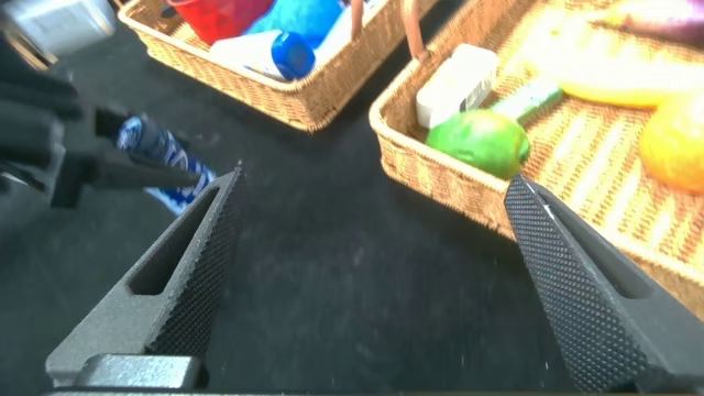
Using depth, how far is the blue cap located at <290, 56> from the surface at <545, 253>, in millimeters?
308 millimeters
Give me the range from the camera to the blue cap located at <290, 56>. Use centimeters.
34.4 centimeters
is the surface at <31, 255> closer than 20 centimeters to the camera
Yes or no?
no
